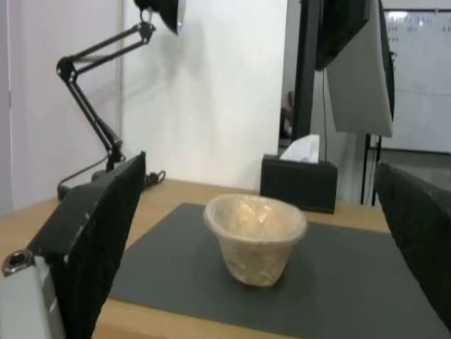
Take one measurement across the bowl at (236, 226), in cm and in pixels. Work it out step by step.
Actual span ≈ 13.4 cm
Opposite edges: (205, 208), (288, 256)
Span in pixels = √((288 - 205)² + (256 - 208)²) = 96 px
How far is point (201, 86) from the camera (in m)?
0.97
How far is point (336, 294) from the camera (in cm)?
42.1
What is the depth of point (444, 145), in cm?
269.4
